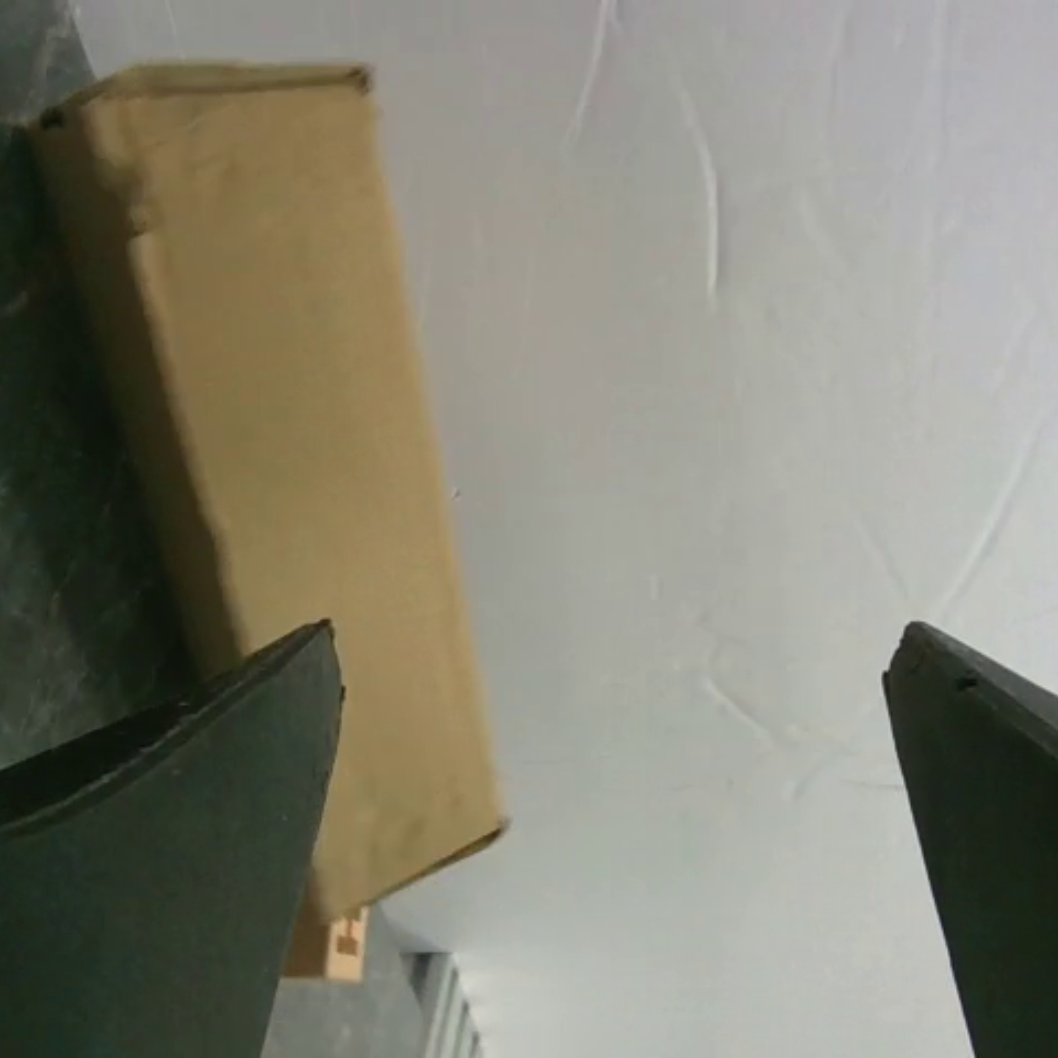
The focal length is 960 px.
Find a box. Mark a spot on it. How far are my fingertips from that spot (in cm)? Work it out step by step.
Where the fingertips would meet: pixel (613, 639), depth ≈ 15.0 cm
Box: pixel (210, 164), depth ≈ 19.4 cm
Forward = object depth − fingertip depth = 19.4 − 15.0 = 4.4 cm
Right of the fingertips ≈ -8.3 cm
Down from the fingertips ≈ -9.2 cm
Distance = √(forward² + right² + down²) = √(4.4² + (-8.3)² + (-9.2)²) = 13.1 cm
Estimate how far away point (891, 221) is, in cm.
30.2
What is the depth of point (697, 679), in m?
0.395
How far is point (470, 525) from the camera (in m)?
0.364
